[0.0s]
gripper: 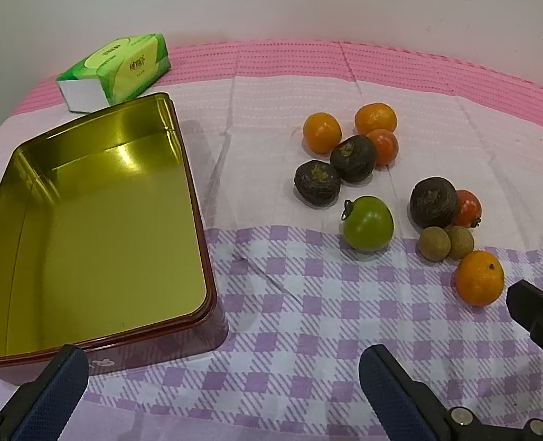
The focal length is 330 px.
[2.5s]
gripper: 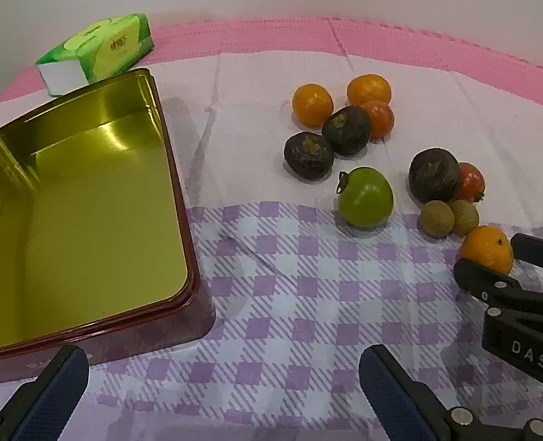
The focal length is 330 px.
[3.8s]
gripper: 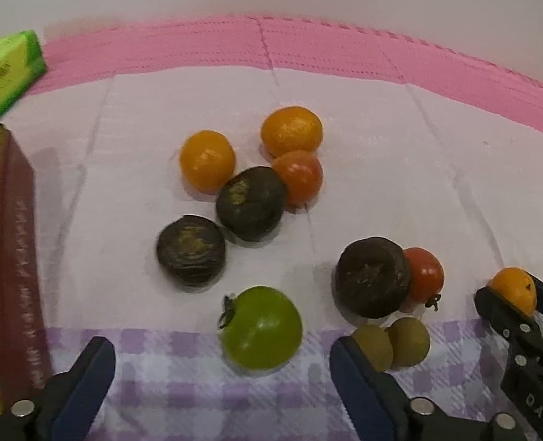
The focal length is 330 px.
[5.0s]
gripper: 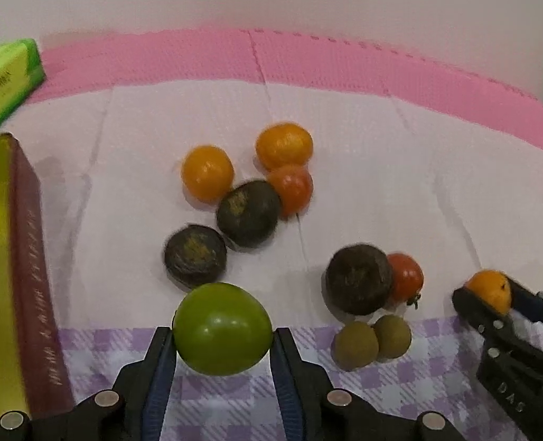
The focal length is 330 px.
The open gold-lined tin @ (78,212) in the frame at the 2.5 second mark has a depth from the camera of 218 mm.
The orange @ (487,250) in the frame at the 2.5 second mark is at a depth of 167 mm.
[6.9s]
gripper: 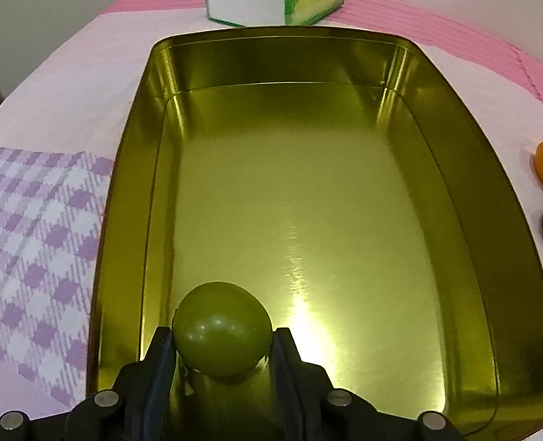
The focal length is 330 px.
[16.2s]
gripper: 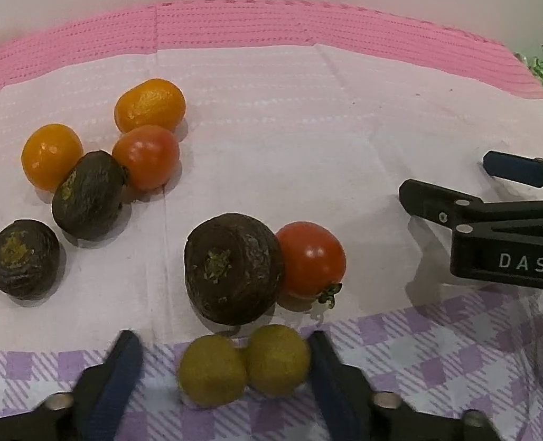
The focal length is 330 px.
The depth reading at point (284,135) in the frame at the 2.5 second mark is 261 mm.
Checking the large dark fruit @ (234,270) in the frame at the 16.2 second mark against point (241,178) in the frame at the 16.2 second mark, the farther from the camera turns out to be point (241,178) in the frame at the 16.2 second mark.
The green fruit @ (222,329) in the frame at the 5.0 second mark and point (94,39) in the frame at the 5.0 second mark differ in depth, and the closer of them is the green fruit @ (222,329) in the frame at the 5.0 second mark.
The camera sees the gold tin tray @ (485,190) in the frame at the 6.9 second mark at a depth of 134 mm.
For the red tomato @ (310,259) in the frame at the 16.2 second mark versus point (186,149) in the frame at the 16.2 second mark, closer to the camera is the red tomato @ (310,259) in the frame at the 16.2 second mark.
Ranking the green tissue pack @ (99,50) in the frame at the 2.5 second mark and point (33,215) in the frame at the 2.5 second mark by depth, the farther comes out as the green tissue pack @ (99,50) in the frame at the 2.5 second mark.
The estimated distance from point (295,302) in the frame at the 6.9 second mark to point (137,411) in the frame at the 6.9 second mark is 88 mm.
